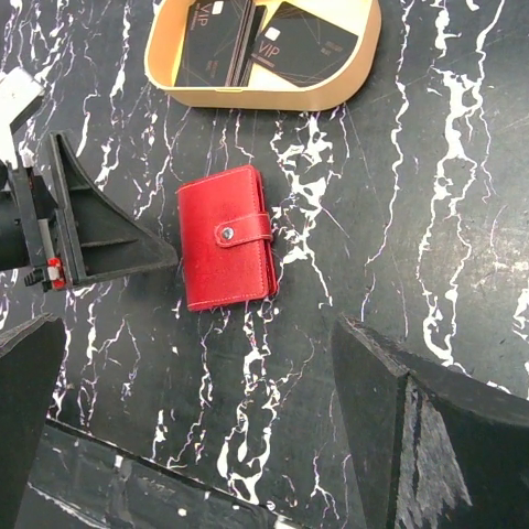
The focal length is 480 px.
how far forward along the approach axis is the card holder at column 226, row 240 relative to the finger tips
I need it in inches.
about 6.7 in
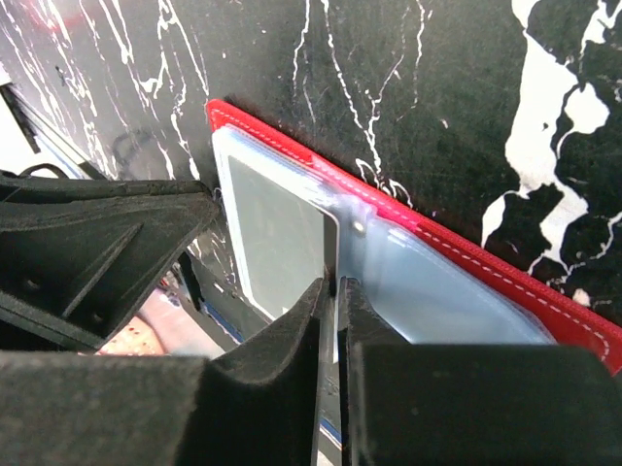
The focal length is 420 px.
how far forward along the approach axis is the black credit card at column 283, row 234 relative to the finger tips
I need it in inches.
about 0.8 in
